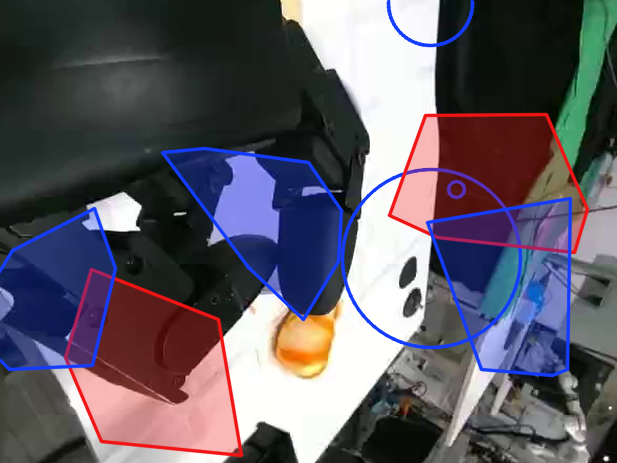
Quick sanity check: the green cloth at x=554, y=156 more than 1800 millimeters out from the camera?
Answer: No
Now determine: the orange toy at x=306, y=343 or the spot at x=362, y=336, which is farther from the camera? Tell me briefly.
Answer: Looks like the spot at x=362, y=336.
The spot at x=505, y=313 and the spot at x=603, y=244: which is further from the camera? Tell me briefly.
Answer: Looks like the spot at x=603, y=244.
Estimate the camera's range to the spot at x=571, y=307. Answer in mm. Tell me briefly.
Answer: It's about 1353 millimeters away.
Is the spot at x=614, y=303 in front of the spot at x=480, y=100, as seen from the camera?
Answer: No
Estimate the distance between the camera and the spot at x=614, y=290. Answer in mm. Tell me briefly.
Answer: The depth is 1345 millimeters.
